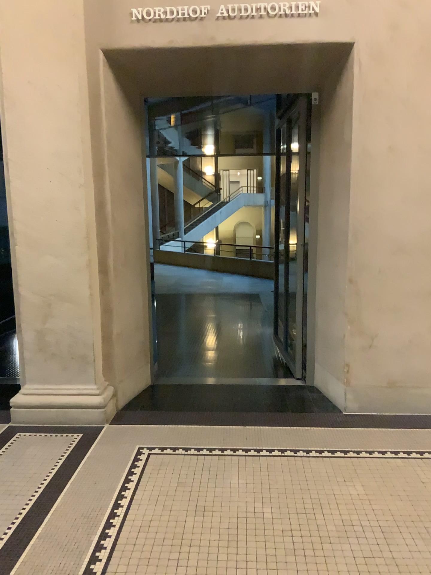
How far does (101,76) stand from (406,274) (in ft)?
8.77

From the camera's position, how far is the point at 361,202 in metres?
3.46

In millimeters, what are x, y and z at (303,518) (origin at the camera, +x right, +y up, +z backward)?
(448, -1202, -2416)

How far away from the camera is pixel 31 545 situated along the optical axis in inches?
88.7

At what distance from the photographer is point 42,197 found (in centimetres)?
344

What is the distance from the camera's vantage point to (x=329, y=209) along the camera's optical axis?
3.88 m

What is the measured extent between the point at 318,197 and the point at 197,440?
2.18 meters

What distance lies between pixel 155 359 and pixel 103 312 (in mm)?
1423

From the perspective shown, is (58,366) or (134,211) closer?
(58,366)

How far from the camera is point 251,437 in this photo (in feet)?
10.8

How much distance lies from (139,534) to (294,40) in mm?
3218

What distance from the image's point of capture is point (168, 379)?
178 inches

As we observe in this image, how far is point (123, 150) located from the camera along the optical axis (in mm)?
3771

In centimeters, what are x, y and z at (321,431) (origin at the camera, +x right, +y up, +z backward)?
(75, -106, -336)

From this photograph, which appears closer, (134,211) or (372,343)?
(372,343)

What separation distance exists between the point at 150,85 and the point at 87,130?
2.64 feet

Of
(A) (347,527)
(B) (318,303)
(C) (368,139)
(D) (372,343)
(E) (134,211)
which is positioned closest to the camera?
(A) (347,527)

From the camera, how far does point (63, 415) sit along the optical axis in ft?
11.7

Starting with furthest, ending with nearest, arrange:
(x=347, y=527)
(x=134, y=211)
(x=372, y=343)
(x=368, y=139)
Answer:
(x=134, y=211), (x=372, y=343), (x=368, y=139), (x=347, y=527)

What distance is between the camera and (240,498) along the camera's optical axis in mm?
2592

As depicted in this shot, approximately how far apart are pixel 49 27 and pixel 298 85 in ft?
6.33

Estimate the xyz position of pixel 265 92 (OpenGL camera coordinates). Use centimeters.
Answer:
(42, 159, -402)

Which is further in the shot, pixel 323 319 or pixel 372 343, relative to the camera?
pixel 323 319
